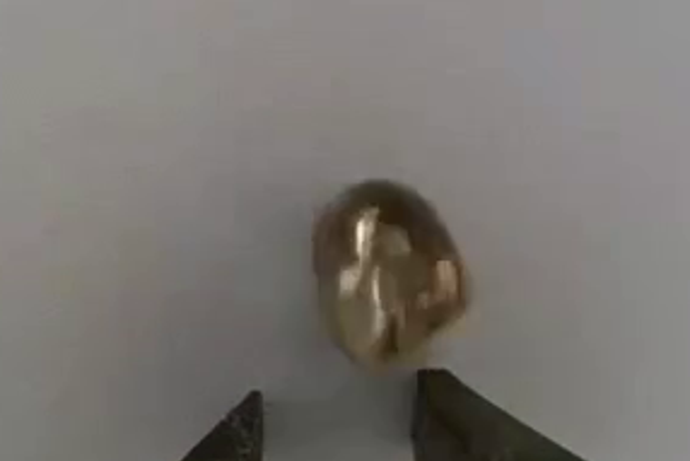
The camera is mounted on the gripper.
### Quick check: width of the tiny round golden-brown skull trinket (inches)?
0.7 inches

